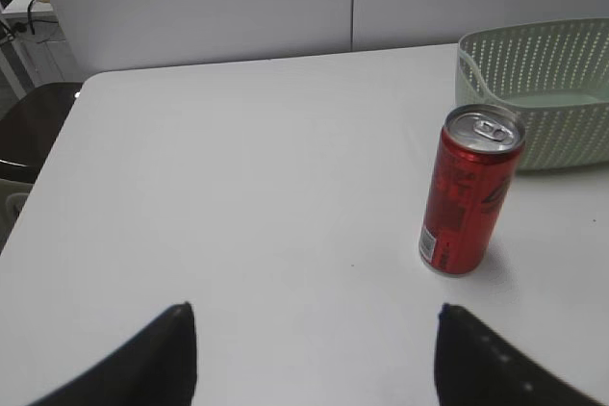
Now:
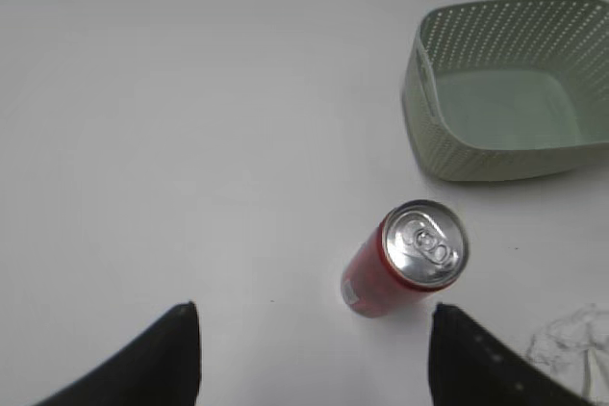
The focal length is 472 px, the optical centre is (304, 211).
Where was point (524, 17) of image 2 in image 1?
[550, 44]
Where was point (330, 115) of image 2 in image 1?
[391, 135]
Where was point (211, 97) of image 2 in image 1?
[288, 133]
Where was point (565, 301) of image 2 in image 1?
out of view
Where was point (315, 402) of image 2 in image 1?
[407, 348]
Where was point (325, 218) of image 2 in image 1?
[396, 203]
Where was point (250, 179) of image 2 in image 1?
[325, 181]
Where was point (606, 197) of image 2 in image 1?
out of view
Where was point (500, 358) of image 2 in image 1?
on the gripper
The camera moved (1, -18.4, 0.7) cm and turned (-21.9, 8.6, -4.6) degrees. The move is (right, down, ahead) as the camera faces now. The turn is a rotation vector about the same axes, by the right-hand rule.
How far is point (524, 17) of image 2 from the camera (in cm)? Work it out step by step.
Same point in image 1: (550, 44)
Lens distortion: small
Corrected for the turn = (550, 44) rotated by (21.9, -8.6, 4.6) degrees = (532, -156)
Shift in y = -156 - 17 = -173 px
Pixels from centre = -156 - 211 = -367 px
Depth = (focal length · move down - pixels from centre · move ahead) / shift = (472 · (-18.4) - (-367) · 0.7) / (-173) = (-8684.8 - (-256.9)) / (-173) = -8427.9 / (-173) = 48.7 cm
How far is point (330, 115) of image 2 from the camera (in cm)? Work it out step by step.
Same point in image 1: (391, 135)
Lens distortion: small
Corrected for the turn = (391, 135) rotated by (21.9, -8.6, 4.6) degrees = (340, -64)
Shift in y = -64 - 115 = -179 px
Pixels from centre = -64 - 211 = -275 px
Depth = (focal length · move down - pixels from centre · move ahead) / shift = (472 · (-18.4) - (-275) · 0.7) / (-179) = (-8684.8 - (-192.5)) / (-179) = -8492.3 / (-179) = 47.4 cm
